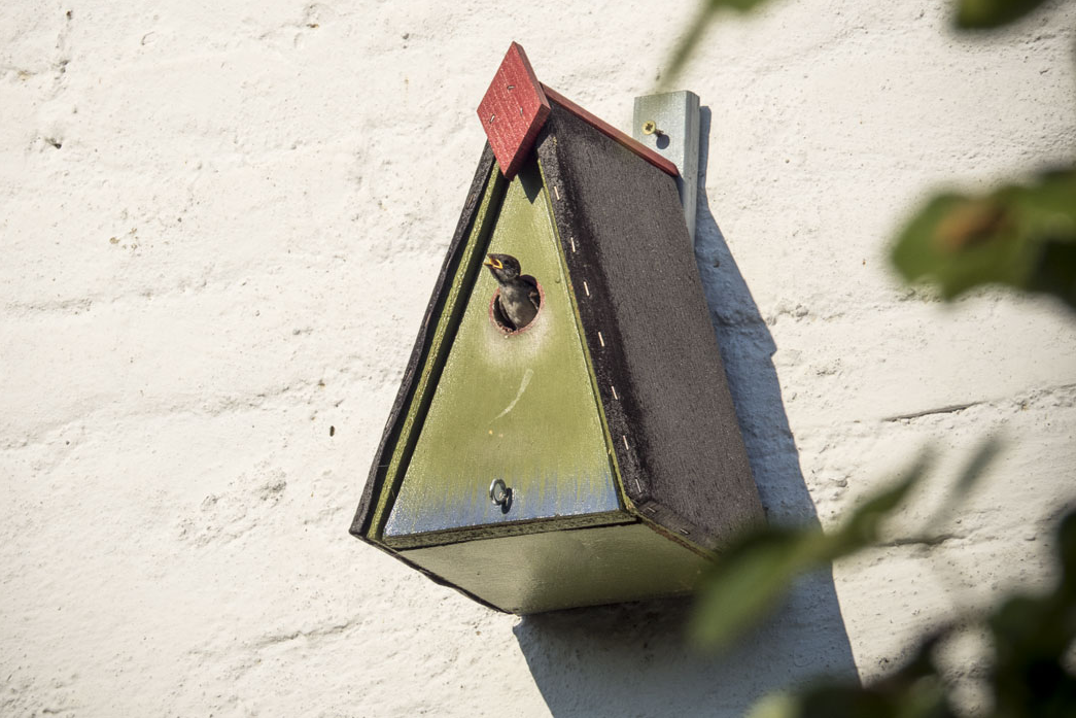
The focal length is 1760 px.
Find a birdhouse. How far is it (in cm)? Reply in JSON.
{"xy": [563, 384], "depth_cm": 109.8}
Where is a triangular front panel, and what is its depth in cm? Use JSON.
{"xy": [508, 402], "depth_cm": 111.7}
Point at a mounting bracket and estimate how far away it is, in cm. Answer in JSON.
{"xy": [672, 139], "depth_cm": 134.8}
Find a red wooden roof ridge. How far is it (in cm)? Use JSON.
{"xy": [531, 111], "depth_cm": 113.9}
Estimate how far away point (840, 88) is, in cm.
135.1
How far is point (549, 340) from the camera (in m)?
1.116
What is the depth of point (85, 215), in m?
1.552
